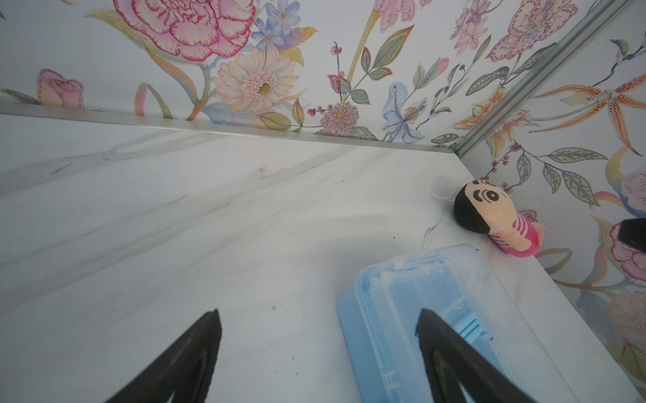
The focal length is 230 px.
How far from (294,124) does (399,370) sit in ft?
1.380

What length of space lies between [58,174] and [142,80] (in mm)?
162

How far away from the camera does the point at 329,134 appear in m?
0.535

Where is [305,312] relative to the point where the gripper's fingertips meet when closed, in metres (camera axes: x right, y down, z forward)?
(-0.017, 0.082, 0.182)

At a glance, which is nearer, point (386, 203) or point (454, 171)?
point (386, 203)

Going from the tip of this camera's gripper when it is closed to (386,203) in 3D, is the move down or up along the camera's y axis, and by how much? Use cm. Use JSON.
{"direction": "up", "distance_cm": 3.8}

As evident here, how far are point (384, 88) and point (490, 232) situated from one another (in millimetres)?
347

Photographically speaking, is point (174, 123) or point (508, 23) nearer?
point (174, 123)

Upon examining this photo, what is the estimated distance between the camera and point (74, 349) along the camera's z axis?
0.193m

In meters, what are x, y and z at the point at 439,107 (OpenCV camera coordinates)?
(0.303, -0.209, 0.573)

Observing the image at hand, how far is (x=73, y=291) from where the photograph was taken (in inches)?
8.38

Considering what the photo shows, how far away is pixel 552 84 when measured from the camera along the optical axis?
21.71 inches

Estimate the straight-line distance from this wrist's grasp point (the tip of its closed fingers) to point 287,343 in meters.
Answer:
0.191

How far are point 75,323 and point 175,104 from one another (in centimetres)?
30.7

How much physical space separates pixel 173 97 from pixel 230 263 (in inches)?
10.93

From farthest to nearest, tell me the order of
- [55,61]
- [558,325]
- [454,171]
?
1. [454,171]
2. [558,325]
3. [55,61]

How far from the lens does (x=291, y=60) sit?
37.8 cm

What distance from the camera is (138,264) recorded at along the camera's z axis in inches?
9.58

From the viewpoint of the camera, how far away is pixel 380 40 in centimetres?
39.5

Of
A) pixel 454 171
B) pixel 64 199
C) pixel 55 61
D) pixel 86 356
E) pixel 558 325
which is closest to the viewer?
pixel 86 356

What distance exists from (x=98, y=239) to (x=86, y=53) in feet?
0.770

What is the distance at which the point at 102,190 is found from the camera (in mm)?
272

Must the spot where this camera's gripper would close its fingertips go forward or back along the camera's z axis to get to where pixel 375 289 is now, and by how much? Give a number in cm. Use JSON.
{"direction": "forward", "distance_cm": 13.1}

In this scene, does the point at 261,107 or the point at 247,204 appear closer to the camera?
the point at 247,204

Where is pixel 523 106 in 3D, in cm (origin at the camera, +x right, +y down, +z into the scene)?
(54.2, -22.2, 60.3)

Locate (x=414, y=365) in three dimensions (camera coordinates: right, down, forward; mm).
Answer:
(79, 133, 190)

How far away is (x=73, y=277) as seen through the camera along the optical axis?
0.717 ft
